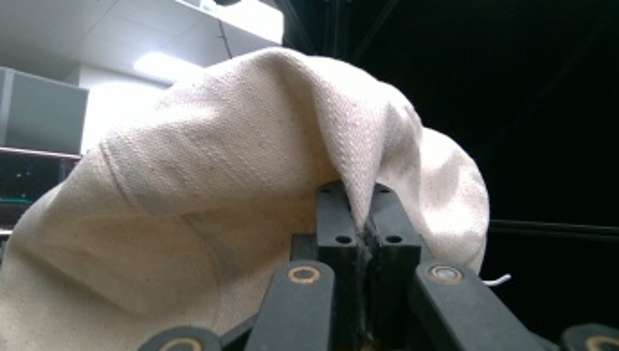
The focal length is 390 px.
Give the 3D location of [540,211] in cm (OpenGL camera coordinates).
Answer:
(66.6, -10.4, -111.1)

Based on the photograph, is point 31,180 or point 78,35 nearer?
point 31,180

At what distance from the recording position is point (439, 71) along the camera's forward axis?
1.36m

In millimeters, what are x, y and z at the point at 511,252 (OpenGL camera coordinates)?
(615, -235, -1169)

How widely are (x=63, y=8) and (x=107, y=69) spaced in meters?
0.95

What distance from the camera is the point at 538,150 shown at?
1.12m

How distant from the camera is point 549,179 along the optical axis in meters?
1.10

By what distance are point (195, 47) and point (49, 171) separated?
94.21 inches

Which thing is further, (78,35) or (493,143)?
(78,35)

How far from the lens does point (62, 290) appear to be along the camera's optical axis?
141 mm

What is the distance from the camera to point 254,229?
0.450ft

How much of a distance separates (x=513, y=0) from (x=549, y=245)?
73.6cm

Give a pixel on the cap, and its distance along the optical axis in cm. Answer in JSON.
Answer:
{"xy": [202, 245], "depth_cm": 14.0}

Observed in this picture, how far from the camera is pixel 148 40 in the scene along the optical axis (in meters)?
3.44

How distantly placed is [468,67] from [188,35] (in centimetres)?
284.5

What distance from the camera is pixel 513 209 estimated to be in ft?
3.82

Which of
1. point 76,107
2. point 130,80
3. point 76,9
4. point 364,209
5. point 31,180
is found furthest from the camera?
point 130,80

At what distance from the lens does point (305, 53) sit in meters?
1.65
